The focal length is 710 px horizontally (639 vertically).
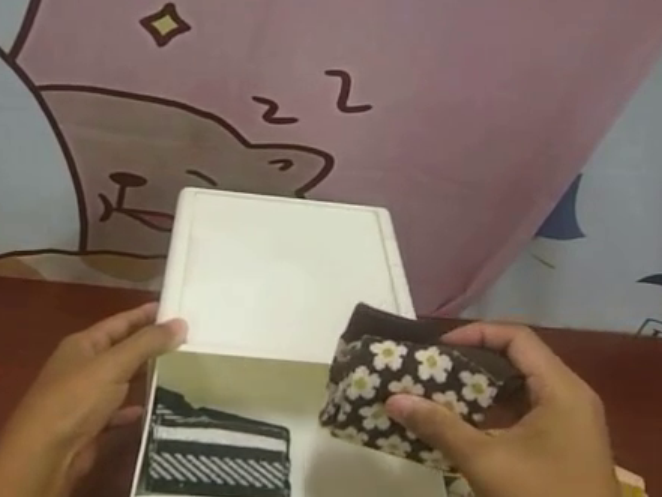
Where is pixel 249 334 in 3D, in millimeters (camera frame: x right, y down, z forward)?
(-56, 65, 477)

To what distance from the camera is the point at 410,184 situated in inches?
27.90

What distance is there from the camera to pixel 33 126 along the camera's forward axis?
2.080 feet

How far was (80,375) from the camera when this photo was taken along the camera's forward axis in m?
0.403

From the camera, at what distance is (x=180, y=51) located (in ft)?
1.935

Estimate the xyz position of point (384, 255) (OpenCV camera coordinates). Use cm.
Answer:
(4.2, 0.6, 57.5)

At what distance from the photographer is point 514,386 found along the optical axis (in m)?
0.376

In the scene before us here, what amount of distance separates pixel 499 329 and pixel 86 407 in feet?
0.784

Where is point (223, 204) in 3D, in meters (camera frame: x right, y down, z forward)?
(-0.091, -0.041, 0.586)

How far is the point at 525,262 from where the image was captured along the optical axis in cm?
81.5

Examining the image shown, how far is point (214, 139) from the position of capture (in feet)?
2.142

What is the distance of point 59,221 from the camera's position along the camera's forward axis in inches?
28.09

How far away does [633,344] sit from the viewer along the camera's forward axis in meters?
0.903
